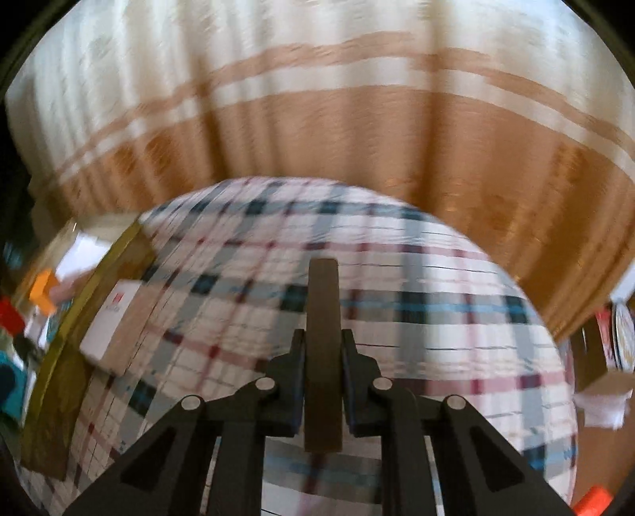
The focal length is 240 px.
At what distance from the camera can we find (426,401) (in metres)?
0.072

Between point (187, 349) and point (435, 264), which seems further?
point (435, 264)

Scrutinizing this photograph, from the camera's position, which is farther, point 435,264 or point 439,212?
point 439,212

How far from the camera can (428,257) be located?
18.0 cm

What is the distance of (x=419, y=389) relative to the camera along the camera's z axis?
11.6cm

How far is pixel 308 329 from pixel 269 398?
0.147 ft

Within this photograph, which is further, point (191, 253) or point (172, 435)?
point (191, 253)

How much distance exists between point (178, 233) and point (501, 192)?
48.9cm

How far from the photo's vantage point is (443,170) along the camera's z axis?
0.916 ft

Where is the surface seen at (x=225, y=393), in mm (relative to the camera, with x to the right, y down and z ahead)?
(-57, 72, 127)

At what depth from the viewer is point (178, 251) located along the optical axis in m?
0.228

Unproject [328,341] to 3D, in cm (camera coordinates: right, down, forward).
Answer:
(0.4, 3.1, 11.0)

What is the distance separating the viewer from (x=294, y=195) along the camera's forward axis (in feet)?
0.860

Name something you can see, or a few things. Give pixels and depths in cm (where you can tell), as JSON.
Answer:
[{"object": "red logo", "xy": [118, 297], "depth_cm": 15.2}, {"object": "thin dark brown bar", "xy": [322, 318], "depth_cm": 11.7}, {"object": "gold-rimmed tray", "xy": [79, 306]}, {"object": "plaid cloth", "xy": [437, 318], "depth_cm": 14.4}]

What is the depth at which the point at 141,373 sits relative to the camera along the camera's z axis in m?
0.133

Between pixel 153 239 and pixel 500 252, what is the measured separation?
0.573 meters

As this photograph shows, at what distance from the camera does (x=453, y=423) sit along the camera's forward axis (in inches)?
2.20

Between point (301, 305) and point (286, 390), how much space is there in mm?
93
